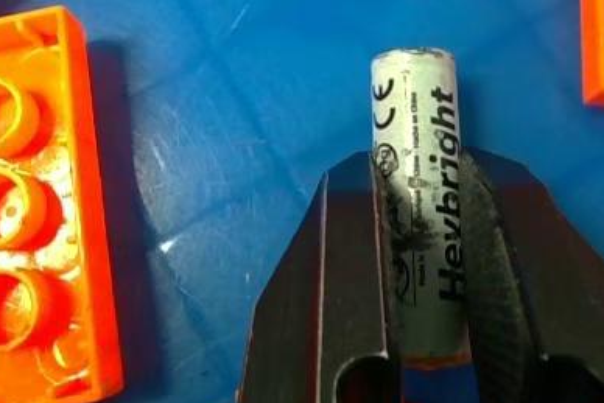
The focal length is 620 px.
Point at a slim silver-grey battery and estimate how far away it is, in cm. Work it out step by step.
Pixel: (414, 83)
Edge pixels: (412, 50), (424, 366)
Size in the image = sqrt((424 - 412)^2 + (366 - 50)^2) = 316 px
Actual size ≈ 4.9 cm
Depth = focal length * actual size / size in the image = 620 * 4.9 / 316 = 9.6 cm
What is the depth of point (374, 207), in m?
0.080
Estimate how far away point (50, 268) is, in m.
0.099
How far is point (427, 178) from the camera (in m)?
0.094
